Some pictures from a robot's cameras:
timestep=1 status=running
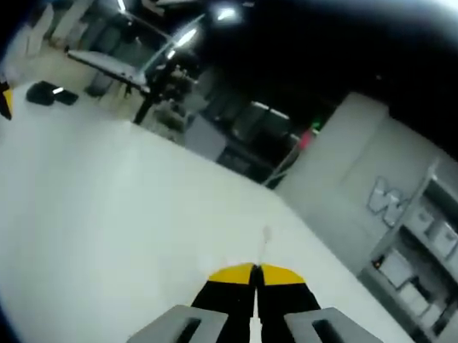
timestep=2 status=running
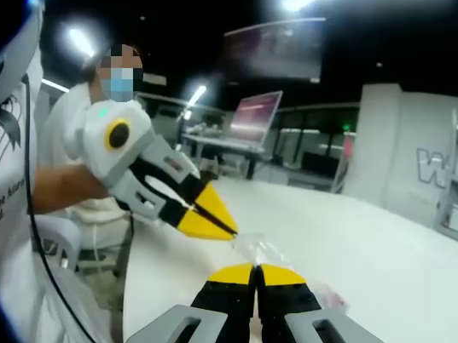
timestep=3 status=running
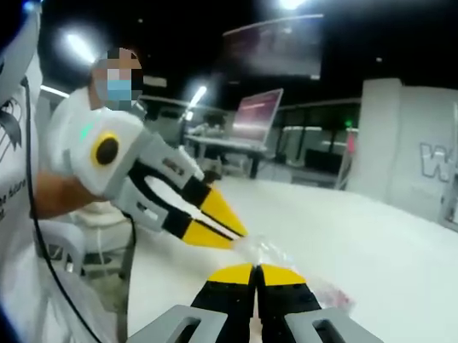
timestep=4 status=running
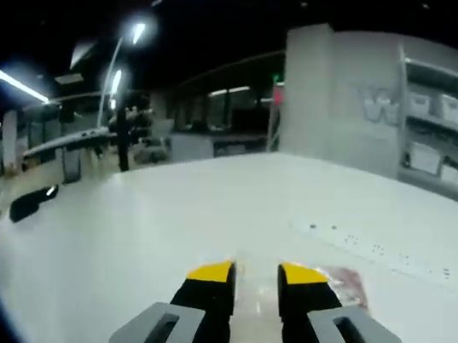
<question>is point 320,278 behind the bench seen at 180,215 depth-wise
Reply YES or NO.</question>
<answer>NO.</answer>
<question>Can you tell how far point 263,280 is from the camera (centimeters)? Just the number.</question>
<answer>15.8</answer>
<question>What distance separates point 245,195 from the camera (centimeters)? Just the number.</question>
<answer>38.3</answer>
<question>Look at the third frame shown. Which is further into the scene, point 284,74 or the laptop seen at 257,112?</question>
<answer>laptop seen at 257,112</answer>
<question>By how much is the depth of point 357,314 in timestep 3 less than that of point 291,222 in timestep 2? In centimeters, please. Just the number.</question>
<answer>28.2</answer>
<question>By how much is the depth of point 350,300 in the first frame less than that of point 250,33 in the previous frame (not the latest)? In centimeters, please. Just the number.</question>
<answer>41.9</answer>
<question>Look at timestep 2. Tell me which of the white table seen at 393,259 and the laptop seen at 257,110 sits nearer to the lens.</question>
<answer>white table</answer>
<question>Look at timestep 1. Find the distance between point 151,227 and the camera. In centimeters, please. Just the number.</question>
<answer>24.2</answer>
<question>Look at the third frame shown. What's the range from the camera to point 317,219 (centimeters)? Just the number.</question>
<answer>39.4</answer>
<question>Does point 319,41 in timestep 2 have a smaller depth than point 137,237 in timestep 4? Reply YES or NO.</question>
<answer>NO.</answer>
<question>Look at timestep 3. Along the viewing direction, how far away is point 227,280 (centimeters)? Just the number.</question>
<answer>8.4</answer>
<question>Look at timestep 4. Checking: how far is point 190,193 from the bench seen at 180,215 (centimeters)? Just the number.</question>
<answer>10.5</answer>
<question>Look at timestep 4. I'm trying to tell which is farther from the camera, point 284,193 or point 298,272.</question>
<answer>point 284,193</answer>
